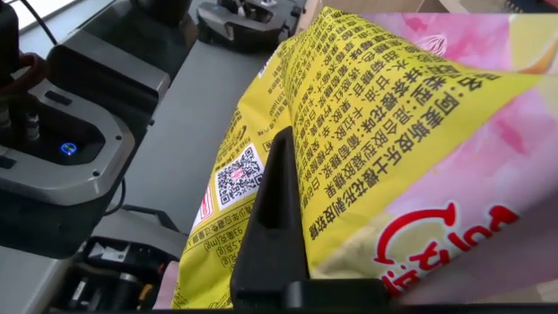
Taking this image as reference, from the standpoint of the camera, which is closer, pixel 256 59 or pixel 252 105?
pixel 252 105

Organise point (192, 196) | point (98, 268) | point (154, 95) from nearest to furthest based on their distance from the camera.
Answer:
1. point (154, 95)
2. point (98, 268)
3. point (192, 196)

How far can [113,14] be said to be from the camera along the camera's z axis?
478 millimetres

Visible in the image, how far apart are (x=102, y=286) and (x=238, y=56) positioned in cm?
175.7

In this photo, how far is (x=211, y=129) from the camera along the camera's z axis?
1.535 meters

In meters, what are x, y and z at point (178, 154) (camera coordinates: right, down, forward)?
(-0.462, -0.010, 1.343)

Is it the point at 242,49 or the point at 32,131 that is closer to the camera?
the point at 32,131

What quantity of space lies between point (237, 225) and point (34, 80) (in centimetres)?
31.3

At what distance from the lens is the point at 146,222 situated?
915 mm

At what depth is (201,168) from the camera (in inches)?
52.62

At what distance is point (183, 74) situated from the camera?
5.805 feet

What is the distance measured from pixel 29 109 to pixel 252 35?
2.030 metres

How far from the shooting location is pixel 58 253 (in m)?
0.267

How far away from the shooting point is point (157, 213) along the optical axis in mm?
970

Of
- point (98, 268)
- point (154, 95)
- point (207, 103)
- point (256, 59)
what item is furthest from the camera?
point (256, 59)

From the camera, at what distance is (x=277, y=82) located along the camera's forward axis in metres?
0.126

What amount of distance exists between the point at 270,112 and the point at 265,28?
2.266m

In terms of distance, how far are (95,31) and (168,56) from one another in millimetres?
109

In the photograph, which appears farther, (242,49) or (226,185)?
(242,49)

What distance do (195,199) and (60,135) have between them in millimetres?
889

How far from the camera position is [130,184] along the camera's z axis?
3.808ft

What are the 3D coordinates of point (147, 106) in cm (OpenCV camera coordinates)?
(-19.7, -7.6, 43.7)

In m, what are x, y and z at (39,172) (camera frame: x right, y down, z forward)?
(-0.245, 0.016, 0.298)
